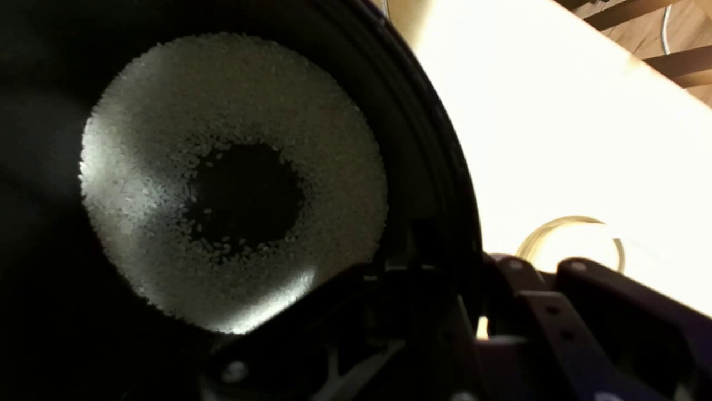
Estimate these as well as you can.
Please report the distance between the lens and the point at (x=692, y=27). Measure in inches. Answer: Depth: 47.1in.
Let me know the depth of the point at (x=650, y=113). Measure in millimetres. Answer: I'd estimate 474mm.
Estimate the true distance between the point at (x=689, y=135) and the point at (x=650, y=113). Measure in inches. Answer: Around 2.2in, point to point.
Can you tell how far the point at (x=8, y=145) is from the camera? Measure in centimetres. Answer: 17.5cm, roughly.
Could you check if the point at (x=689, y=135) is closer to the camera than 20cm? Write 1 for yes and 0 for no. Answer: 0
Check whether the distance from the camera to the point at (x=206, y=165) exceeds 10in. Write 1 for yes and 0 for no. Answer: 0
